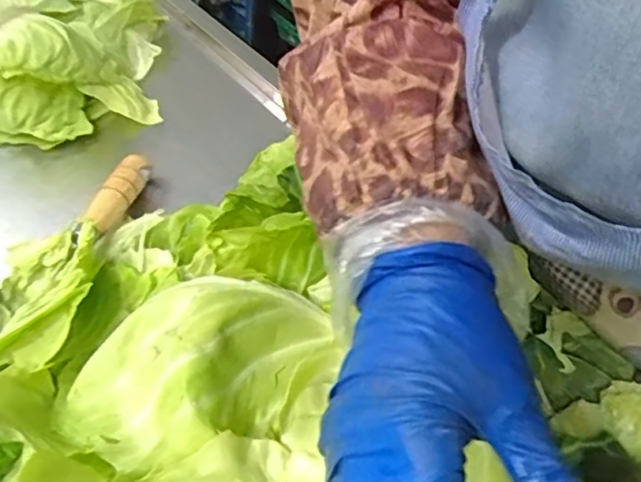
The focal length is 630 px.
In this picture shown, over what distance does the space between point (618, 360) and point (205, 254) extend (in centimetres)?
24.3

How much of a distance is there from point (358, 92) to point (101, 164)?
1.247 ft

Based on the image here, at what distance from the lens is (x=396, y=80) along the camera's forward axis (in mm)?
268

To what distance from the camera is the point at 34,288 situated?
1.548 feet

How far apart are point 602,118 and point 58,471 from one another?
23.7 centimetres

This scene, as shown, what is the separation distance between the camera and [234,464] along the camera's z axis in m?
0.285

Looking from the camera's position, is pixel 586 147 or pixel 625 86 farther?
pixel 586 147

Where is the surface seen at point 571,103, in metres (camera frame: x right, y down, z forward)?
(0.089, -0.048, 0.216)

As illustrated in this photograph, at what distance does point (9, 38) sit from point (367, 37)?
374mm

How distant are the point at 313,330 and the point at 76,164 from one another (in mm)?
331

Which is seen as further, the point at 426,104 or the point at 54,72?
the point at 54,72

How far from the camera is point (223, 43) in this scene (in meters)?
0.601

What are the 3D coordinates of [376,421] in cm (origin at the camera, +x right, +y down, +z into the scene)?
(1.8, 5.7, 19.8)

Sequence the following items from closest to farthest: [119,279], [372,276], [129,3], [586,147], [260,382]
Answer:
[586,147]
[372,276]
[260,382]
[119,279]
[129,3]

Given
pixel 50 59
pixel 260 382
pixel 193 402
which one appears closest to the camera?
pixel 193 402

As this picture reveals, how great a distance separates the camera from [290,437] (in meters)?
0.308

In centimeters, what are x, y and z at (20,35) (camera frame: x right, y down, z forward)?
(-24.6, -16.9, 53.7)

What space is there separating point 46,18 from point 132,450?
0.423 meters

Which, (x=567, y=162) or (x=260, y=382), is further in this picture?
(x=260, y=382)

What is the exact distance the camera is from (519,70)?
0.787 feet

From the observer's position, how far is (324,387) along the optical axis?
0.332 metres

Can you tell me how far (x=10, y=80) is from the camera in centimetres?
53.0

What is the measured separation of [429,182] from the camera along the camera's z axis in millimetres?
249
